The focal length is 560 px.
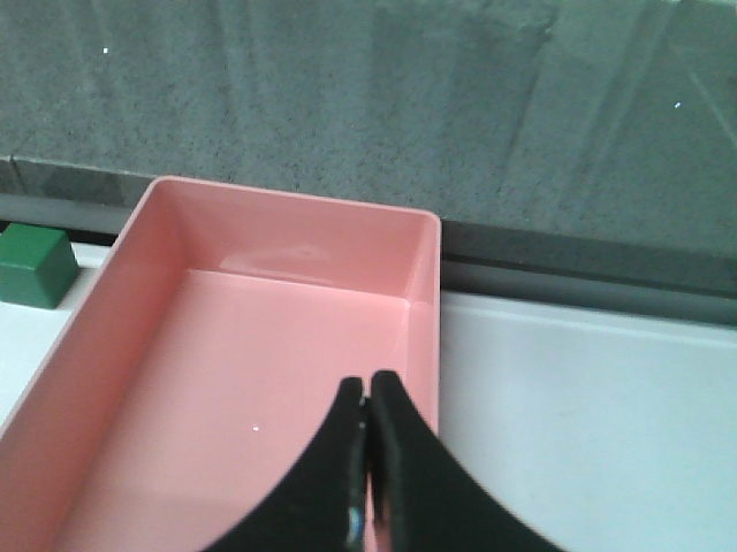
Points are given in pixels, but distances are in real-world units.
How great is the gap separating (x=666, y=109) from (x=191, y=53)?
1.840ft

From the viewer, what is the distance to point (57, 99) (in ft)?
1.841

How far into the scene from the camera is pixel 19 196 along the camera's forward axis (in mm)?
519

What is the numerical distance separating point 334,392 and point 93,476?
177 millimetres

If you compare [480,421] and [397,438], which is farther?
[480,421]

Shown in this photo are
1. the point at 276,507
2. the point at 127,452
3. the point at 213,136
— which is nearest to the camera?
the point at 276,507

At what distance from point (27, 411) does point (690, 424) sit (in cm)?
47.9

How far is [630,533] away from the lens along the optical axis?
1.300 feet

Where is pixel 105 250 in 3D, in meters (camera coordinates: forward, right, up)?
(0.545, -0.257, 0.013)

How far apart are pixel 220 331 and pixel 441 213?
21.6cm

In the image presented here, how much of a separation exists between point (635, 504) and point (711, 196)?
12.02 inches

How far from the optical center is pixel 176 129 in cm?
54.4

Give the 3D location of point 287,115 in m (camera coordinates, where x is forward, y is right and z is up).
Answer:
(0.586, -0.089, 0.154)

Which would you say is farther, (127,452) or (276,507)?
(127,452)

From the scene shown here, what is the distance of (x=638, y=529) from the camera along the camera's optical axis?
0.399m

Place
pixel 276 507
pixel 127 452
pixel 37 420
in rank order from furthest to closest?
pixel 127 452 > pixel 37 420 > pixel 276 507

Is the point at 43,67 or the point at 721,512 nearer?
the point at 721,512

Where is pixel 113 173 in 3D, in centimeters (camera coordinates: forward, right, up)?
(48.7, -22.2, 7.8)

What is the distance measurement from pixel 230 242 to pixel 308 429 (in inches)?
7.17

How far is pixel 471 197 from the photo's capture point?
1.670ft

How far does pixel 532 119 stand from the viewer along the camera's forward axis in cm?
62.9

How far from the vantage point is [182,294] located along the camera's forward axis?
0.513 meters

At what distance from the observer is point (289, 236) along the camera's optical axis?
19.40 inches
